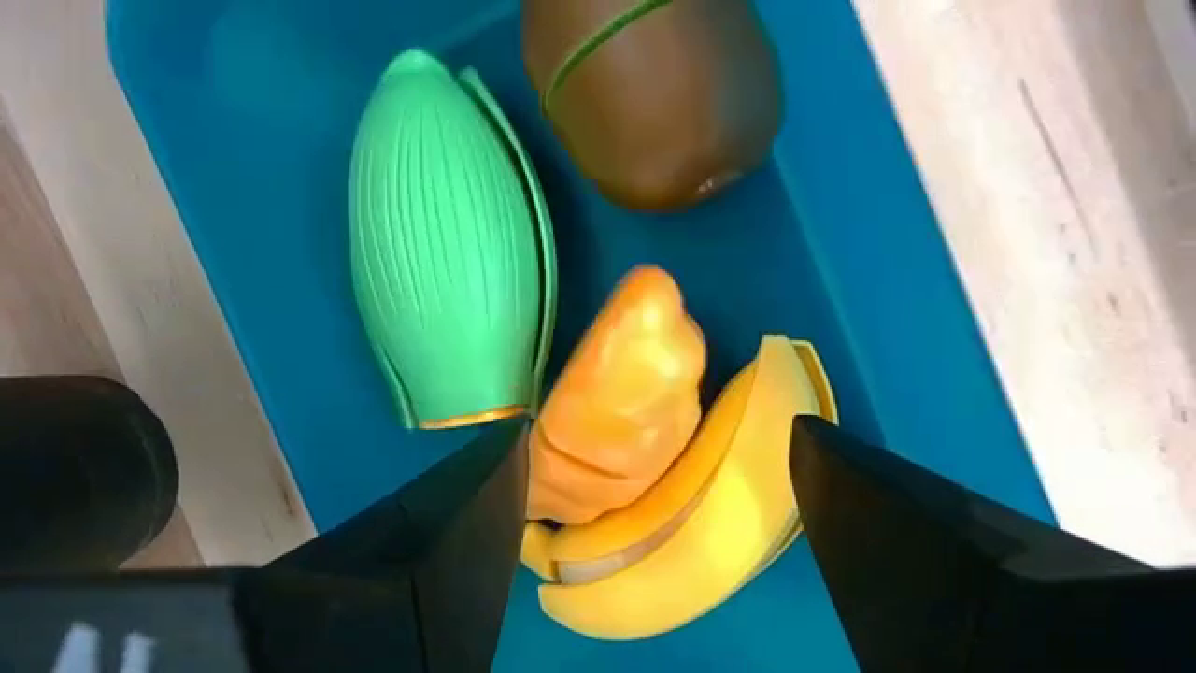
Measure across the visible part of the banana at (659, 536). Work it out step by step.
Physical span: about 8.7 cm
Opposite edges: (555, 619), (832, 399)
Span in the image = sqrt((832 - 555)^2 + (619 - 399)^2) = 354 px
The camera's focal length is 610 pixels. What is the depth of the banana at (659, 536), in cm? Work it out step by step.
Distance = focal length * physical span / span in the image = 610 * 8.7 / 354 = 15.0 cm
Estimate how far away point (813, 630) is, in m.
0.168
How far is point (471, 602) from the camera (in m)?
0.075
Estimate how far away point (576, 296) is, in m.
0.173
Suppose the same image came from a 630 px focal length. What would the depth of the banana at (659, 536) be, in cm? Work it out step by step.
Distance = focal length * physical span / span in the image = 630 * 8.7 / 354 = 15.5 cm
